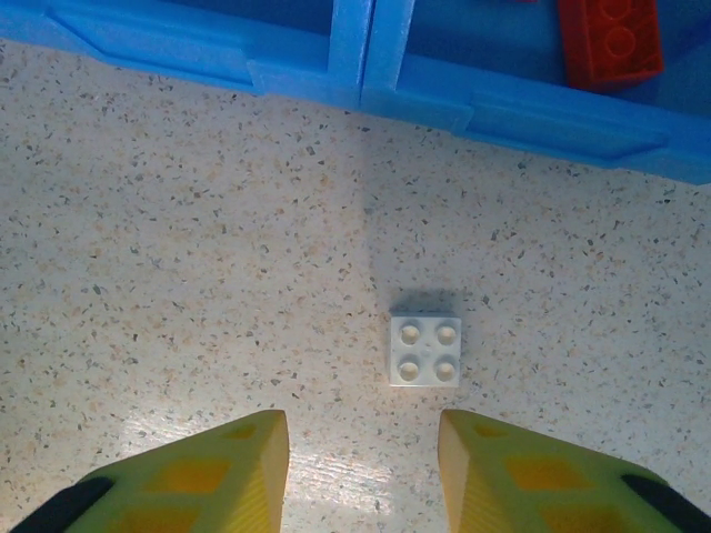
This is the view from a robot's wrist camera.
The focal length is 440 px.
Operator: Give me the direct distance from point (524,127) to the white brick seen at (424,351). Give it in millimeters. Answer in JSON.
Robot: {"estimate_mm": 101}
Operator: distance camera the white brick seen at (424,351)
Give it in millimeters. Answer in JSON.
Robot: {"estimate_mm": 194}
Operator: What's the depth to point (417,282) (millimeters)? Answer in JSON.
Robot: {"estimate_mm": 212}
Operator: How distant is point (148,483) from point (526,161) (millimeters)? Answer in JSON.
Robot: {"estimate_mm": 204}
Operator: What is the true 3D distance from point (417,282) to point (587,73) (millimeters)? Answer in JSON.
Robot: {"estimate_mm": 118}
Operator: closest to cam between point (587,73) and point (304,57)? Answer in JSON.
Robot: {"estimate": "point (304,57)"}
